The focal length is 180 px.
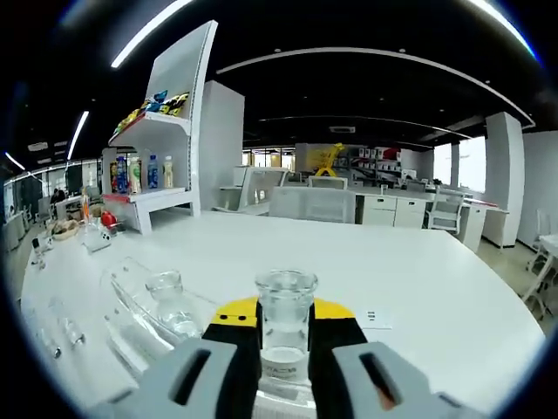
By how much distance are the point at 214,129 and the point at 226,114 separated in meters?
0.445

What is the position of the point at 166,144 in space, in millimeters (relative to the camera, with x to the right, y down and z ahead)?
(-698, -385, 862)

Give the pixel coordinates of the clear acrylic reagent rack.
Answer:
(131, 300)

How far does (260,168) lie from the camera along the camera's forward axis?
1278 mm

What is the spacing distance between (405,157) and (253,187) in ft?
19.435

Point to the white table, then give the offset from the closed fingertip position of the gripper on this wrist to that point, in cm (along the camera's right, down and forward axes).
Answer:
(418, 279), offset (32.5, 12.1, 22.8)

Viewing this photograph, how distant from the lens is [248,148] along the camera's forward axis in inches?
213.20

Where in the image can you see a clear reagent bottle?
(285, 327)

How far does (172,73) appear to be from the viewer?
816mm

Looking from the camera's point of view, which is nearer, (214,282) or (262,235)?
(214,282)

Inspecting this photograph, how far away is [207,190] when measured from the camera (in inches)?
101.82

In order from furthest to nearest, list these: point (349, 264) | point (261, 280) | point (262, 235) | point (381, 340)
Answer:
point (262, 235) > point (349, 264) > point (381, 340) > point (261, 280)

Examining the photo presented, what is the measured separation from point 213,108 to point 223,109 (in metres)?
0.287

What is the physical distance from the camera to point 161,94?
0.637m

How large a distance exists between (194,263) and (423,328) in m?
0.565

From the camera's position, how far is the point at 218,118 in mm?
2648

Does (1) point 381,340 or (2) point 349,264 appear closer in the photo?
(1) point 381,340

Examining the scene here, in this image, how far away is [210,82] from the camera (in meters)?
2.308

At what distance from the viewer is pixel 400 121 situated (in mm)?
3853

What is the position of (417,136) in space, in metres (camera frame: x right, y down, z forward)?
(4.341, -2.456, 4.639)
